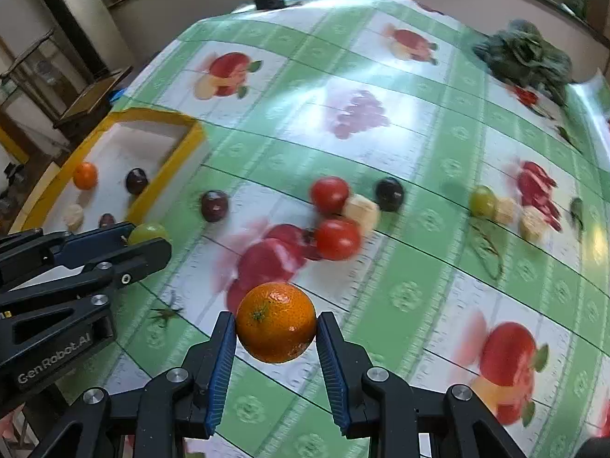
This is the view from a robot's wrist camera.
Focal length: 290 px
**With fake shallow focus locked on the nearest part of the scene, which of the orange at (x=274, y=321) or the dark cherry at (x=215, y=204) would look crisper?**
The orange.

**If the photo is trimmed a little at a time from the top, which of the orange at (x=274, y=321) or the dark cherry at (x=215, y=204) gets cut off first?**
The dark cherry.

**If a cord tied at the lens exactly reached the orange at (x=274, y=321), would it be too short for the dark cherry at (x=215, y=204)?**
Yes.

